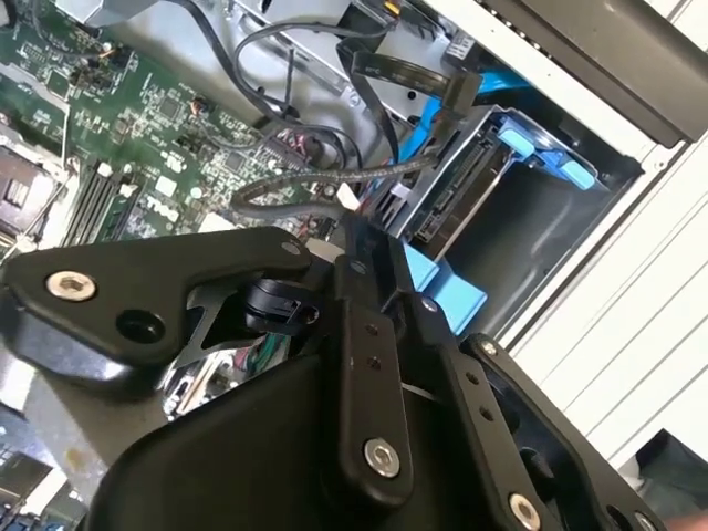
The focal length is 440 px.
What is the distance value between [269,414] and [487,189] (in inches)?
6.50

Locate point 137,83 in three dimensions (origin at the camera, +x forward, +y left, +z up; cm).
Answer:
(31.3, 15.5, 13.0)

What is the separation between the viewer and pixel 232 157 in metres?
0.327

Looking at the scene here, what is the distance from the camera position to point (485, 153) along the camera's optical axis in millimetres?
198

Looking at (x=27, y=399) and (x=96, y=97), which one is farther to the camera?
(x=96, y=97)

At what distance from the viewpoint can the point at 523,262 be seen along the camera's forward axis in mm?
238

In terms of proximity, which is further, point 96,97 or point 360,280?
point 96,97

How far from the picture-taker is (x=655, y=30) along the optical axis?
0.546 feet

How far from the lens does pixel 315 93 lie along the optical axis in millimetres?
322

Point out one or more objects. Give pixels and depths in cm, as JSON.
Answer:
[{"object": "flat silver disk", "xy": [455, 199], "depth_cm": 20.6}]

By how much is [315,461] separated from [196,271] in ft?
0.142

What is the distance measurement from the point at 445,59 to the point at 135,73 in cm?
22.9

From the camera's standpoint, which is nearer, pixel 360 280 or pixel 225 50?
pixel 360 280

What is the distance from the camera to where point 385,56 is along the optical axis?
144 millimetres

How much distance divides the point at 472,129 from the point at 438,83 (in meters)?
0.054

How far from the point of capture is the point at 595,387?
409mm

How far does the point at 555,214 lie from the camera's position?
236 millimetres

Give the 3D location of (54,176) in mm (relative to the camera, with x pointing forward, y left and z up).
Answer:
(331, 227, 67)
